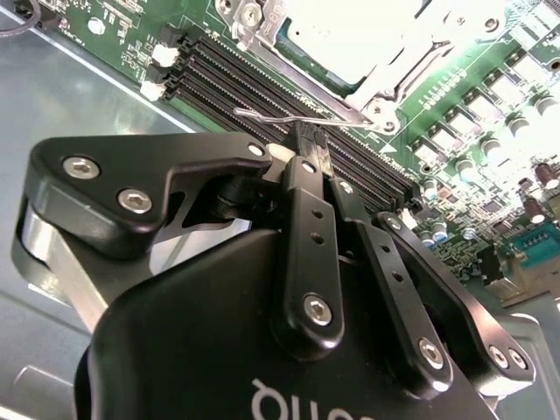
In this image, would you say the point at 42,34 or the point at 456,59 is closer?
the point at 456,59

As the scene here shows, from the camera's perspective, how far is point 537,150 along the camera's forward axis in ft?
0.541

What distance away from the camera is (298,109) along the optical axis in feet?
0.578

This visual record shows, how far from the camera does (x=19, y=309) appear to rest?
0.106m

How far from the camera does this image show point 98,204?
2.69 inches

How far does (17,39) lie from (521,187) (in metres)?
0.264

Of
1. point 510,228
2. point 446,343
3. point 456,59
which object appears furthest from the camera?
point 510,228

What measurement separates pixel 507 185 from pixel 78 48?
23.8cm

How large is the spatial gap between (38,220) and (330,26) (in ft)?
0.418

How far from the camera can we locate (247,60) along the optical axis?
0.547ft

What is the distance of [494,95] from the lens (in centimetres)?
15.0

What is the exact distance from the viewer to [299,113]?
0.583ft

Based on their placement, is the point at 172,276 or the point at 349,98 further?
the point at 349,98

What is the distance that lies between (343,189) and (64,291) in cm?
9.4

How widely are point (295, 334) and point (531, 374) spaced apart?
7.3 centimetres

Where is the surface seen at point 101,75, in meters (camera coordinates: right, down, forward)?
(-0.094, -0.071, 0.182)

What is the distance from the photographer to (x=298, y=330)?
0.064 meters

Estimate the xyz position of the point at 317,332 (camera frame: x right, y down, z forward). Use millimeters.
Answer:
(7, 23, 65)

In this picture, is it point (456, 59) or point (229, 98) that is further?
point (229, 98)

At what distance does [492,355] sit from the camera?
0.088 metres

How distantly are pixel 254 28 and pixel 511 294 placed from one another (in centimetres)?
19.7

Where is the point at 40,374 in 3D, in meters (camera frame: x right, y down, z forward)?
(-0.067, 0.047, 0.096)

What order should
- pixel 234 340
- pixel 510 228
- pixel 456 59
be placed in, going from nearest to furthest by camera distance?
1. pixel 234 340
2. pixel 456 59
3. pixel 510 228
